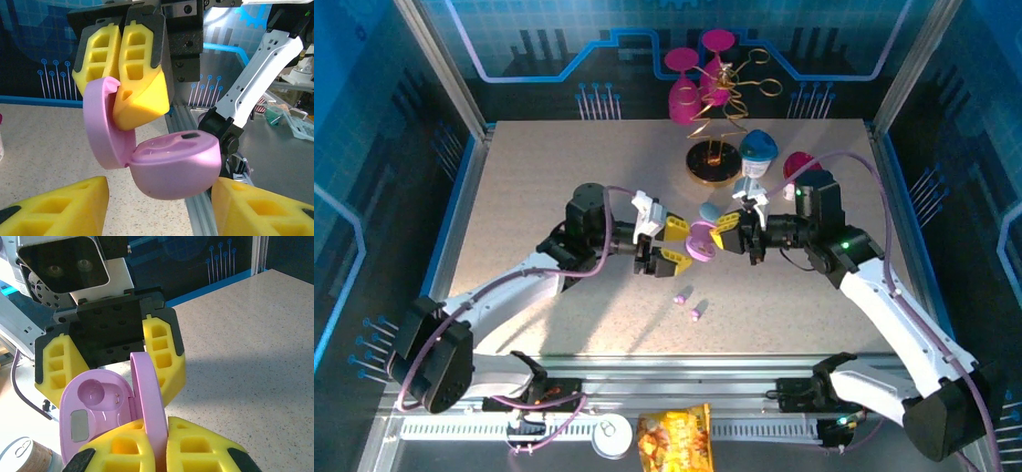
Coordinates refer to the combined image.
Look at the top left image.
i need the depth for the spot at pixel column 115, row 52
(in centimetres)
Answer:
11.3 cm.
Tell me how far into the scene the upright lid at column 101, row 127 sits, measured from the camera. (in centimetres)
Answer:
6.4 cm.
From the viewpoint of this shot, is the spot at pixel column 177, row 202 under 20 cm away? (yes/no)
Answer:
No.
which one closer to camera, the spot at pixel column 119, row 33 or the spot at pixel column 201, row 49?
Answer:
The spot at pixel column 119, row 33.
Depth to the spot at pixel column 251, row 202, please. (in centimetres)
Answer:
6.9 cm.
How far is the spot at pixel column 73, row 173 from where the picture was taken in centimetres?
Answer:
41.7 cm.
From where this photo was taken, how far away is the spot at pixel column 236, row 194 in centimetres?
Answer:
7.3 cm.
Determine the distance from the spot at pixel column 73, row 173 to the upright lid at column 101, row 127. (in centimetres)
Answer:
40.8 cm.
